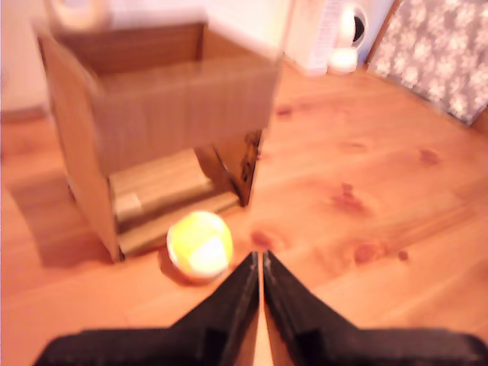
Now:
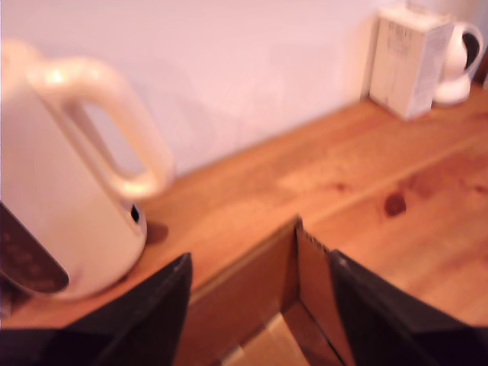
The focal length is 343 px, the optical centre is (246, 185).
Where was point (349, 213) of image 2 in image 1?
hidden
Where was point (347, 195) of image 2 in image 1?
hidden
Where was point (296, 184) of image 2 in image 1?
hidden
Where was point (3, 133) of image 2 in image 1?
out of view
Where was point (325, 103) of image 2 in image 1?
hidden
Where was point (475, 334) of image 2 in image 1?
on the gripper
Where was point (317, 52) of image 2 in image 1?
out of view
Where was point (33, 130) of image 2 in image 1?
out of view
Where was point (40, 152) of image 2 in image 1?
out of view
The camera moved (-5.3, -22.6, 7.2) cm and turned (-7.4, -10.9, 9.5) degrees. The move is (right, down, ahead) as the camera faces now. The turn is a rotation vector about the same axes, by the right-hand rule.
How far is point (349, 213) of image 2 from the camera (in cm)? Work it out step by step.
Same point in image 1: hidden, so can't triangulate
Depth by eye: about 43.2 cm
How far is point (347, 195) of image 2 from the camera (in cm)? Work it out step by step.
Same point in image 1: hidden, so can't triangulate
Depth by eye: about 45.0 cm
